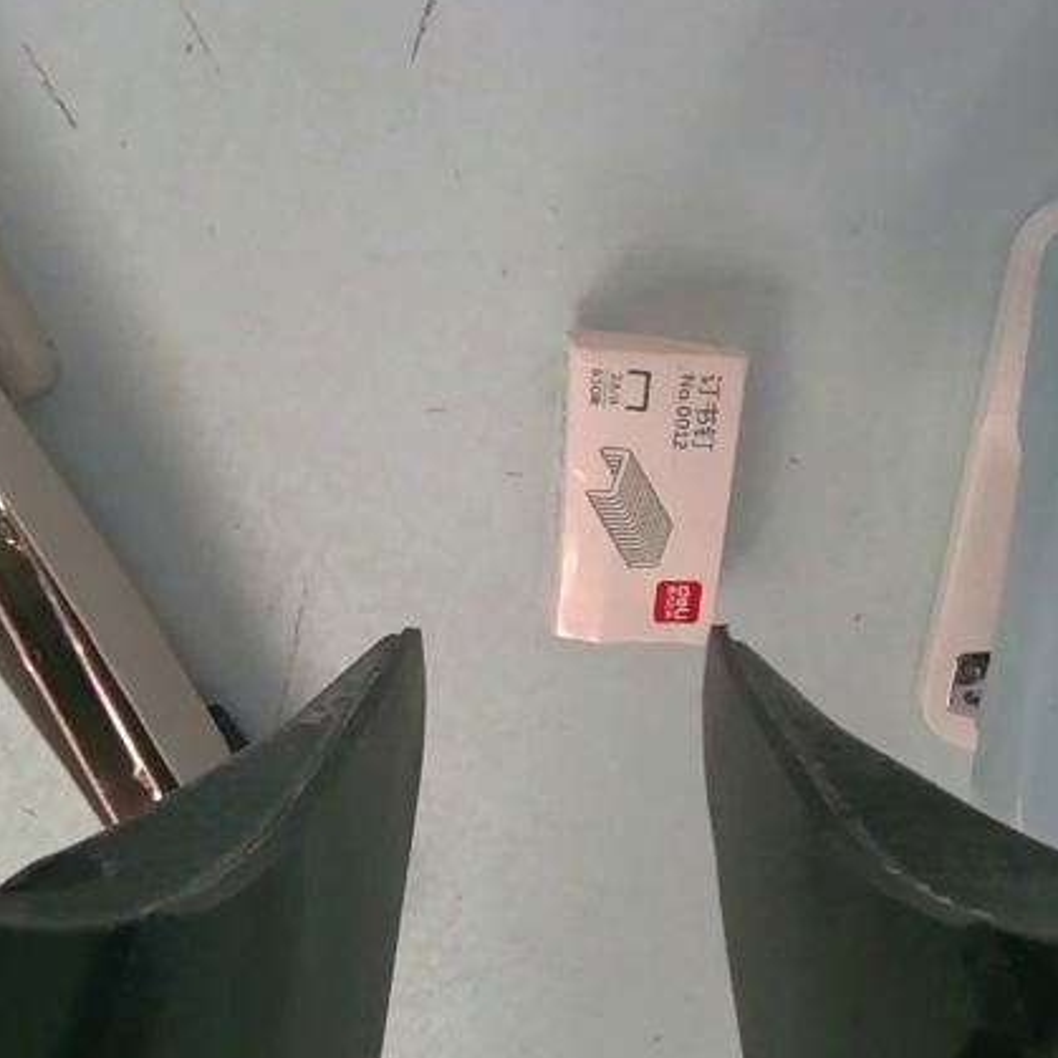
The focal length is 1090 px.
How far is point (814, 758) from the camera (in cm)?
9.8
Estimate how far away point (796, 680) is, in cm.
22.3
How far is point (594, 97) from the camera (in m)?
0.184
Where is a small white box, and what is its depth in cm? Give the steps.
Location: (655, 387)
Edges: (628, 640), (658, 338)
Apparent size = √((658 - 628)² + (640 - 338)²) = 303 px
True size ≈ 5.5 cm
Depth = focal length × true size / apparent size = 1090 × 5.5 / 303 = 19.8 cm
